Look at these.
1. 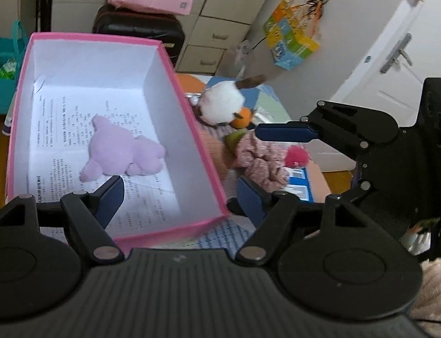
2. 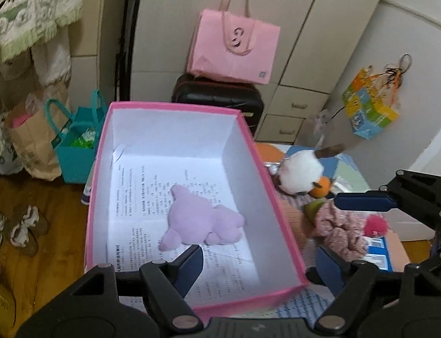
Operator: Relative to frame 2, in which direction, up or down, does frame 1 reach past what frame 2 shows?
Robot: down
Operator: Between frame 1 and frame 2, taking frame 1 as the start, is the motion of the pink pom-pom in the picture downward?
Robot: yes
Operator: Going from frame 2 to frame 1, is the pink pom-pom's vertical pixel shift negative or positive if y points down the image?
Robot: negative
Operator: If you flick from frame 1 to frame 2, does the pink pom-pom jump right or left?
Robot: right
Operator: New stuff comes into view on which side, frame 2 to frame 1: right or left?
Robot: right
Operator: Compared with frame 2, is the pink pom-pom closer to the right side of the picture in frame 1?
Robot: no
